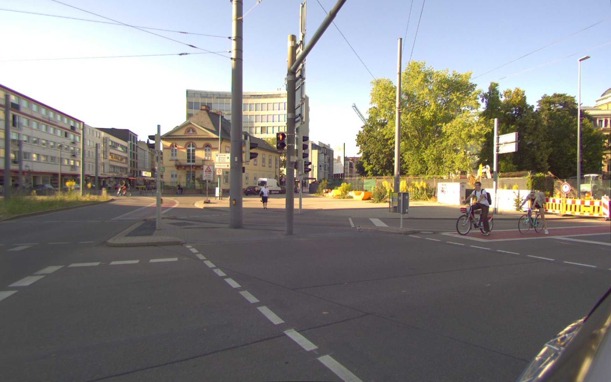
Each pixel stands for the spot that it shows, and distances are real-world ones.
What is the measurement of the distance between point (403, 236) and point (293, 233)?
341 cm

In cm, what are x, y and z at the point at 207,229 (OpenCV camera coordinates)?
(-323, 138, 1082)

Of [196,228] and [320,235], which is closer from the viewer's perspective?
[320,235]

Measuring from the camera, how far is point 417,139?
51000mm

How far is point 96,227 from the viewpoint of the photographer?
1108cm

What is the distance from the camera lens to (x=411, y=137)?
52178mm

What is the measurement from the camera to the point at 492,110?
52554mm

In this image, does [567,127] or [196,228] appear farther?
[567,127]

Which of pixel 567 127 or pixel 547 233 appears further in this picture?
pixel 567 127

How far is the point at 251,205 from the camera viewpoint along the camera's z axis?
24793mm

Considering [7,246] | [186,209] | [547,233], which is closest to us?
[7,246]

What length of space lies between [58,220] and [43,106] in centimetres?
6317

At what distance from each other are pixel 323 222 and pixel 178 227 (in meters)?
5.73

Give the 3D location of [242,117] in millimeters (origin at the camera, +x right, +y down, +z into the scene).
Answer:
(-2242, -2546, 11972)

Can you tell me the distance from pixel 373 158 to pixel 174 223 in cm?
4995

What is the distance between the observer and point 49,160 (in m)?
62.0

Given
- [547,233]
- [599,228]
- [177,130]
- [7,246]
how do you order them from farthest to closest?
[177,130] > [599,228] > [547,233] > [7,246]

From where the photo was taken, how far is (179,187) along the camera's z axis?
44.1 metres

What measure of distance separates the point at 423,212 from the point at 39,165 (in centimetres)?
6870

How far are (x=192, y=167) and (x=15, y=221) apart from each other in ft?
135

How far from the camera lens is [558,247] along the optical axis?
8.03 m

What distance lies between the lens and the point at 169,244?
8.02 metres

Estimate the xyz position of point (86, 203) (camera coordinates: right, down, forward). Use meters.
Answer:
(-14.27, 1.03, 20.92)
